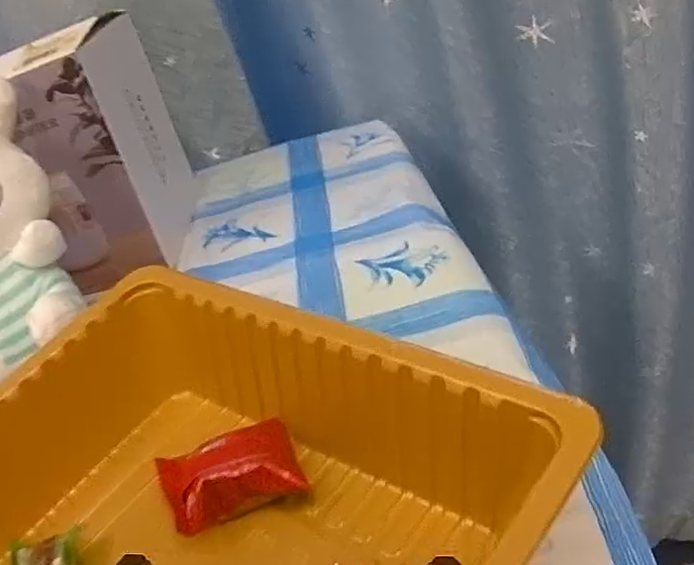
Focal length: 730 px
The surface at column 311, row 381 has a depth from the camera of 0.34 m.
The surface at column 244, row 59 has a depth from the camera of 0.69 m.
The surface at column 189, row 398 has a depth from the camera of 0.41 m.
